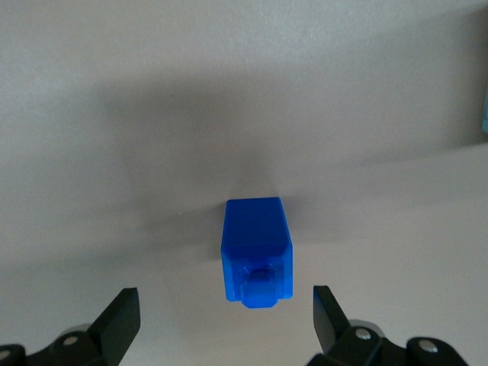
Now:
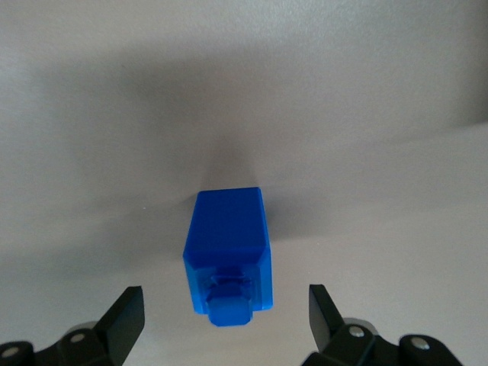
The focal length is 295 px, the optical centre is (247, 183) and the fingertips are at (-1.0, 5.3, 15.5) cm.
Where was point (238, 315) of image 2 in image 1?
[265, 300]
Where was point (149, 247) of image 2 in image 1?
[182, 248]
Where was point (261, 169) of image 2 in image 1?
[281, 182]
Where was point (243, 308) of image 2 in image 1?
[270, 293]
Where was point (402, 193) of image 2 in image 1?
[404, 203]
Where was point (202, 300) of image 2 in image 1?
[235, 288]
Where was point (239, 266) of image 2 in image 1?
[267, 259]
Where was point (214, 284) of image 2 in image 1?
[246, 273]
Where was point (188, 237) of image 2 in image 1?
[223, 234]
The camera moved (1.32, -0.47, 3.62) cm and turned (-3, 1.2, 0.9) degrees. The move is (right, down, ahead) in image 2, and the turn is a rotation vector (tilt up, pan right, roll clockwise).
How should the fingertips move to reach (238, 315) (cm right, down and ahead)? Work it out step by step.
In image 1: (265, 300)
Lens distortion: small
With the camera's turn undone = (265, 300) rotated by (3, -1.2, -0.9) degrees = (260, 282)
Parallax in y = 282 - 315 = -33 px
Pixels from centre = 282 - 183 = 99 px
Depth = (focal length * move down - pixels from centre * move ahead) / parallax = (295 * (-0.47) - 99 * 3.62) / (-33) = (-138.65 - 358.38) / (-33) = -497.03 / (-33) = 15.1 cm
Right of the camera = (x - centre x) * depth / focal length = (238 - 247) * 15.1 / 295 = -0.5 cm
Down from the camera = (y - centre y) * depth / focal length = (315 - 183) * 15.1 / 295 = 6.8 cm
From the fingertips = (right, down, depth) - fingertips = (-0.5, 6.8, 15.1) - (-1.0, 5.3, 15.5) = (0.5, 1.5, -0.4) cm
Between the fingers? maybe
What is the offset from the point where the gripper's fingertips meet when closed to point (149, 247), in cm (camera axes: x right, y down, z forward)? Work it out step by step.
In image 1: (182, 248)
Lens distortion: small
With the camera's turn undone = (182, 248) rotated by (3, -1.2, -0.9) degrees = (177, 233)
Parallax in x = 177 - 149 = 28 px
Pixels from centre = 177 - 247 = -70 px
Depth = (focal length * move right - pixels from centre * move ahead) / parallax = (295 * 1.32 - (-70) * 3.62) / 28 = (389.4 - (-253.4)) / 28 = 642.8 / 28 = 23.0 cm
Right of the camera = (x - centre x) * depth / focal length = (149 - 247) * 23.0 / 295 = -7.6 cm
Down from the camera = (y - centre y) * depth / focal length = (247 - 183) * 23.0 / 295 = 5.0 cm
From the fingertips = (right, down, depth) - fingertips = (-7.6, 5.0, 23.0) - (-1.0, 5.3, 15.5) = (-6.6, -0.3, 7.5) cm
Between the fingers? no
